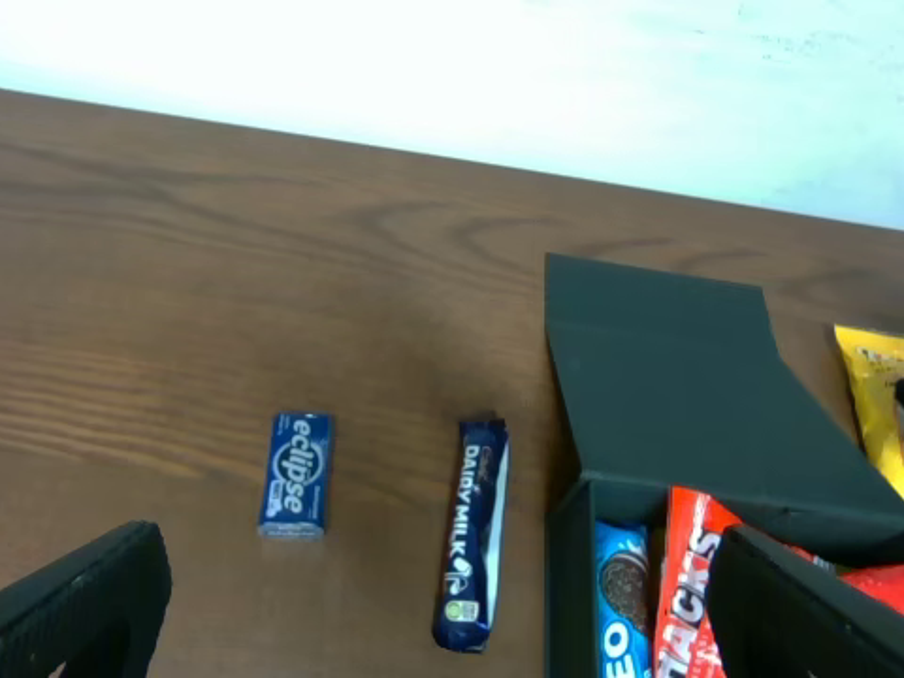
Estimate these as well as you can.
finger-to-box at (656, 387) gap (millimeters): 381
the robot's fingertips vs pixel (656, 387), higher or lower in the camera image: lower
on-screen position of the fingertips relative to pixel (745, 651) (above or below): above
